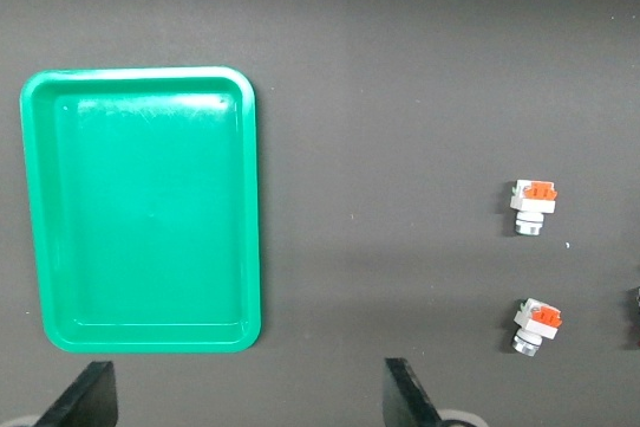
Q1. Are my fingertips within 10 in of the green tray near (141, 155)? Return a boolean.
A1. False

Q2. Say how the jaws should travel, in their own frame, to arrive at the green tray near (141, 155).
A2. 6.1 in to the left, 4.0 in up, 15.3 in forward

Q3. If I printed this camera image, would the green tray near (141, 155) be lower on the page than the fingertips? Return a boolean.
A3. False

